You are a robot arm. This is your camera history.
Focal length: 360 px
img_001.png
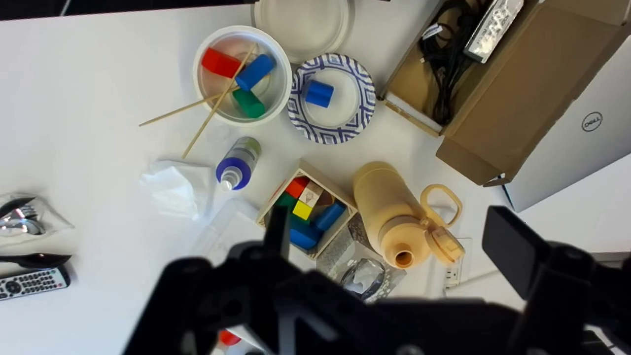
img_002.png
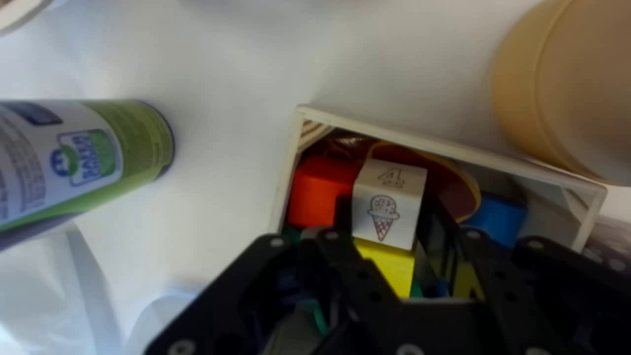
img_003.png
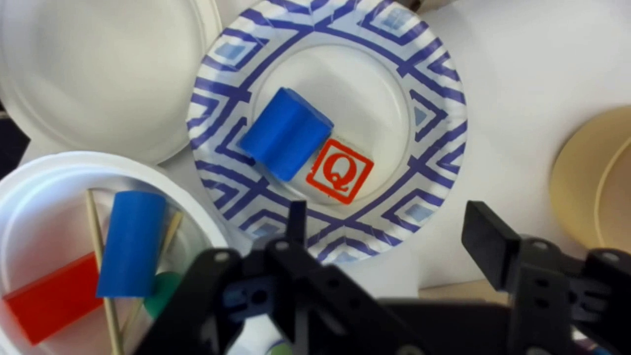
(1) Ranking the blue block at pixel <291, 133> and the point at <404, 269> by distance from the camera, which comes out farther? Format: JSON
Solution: {"estimate": "point at <404, 269>"}
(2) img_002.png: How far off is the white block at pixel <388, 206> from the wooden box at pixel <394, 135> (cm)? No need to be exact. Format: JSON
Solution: {"estimate_cm": 3}
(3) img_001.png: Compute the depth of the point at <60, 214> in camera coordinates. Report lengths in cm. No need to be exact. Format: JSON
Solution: {"estimate_cm": 69}
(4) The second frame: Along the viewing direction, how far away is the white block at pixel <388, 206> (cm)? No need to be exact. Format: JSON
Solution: {"estimate_cm": 16}
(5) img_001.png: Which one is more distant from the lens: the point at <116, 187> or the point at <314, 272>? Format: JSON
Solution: {"estimate": "point at <116, 187>"}
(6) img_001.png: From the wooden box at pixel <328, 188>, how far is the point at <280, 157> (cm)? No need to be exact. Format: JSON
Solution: {"estimate_cm": 10}
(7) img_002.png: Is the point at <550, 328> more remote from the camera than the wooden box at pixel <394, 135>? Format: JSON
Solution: {"estimate": false}
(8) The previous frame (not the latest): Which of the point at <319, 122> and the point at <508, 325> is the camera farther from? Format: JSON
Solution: {"estimate": "point at <319, 122>"}
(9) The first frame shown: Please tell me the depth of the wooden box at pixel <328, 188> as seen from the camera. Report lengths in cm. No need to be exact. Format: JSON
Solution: {"estimate_cm": 65}
